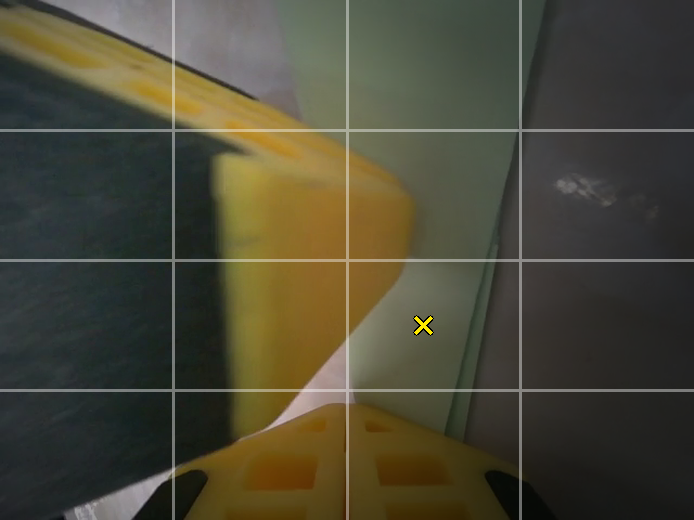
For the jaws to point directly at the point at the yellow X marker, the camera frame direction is up.
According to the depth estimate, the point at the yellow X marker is 0.078 meters from the camera.
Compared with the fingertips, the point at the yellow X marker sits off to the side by 0.013 meters to the right.
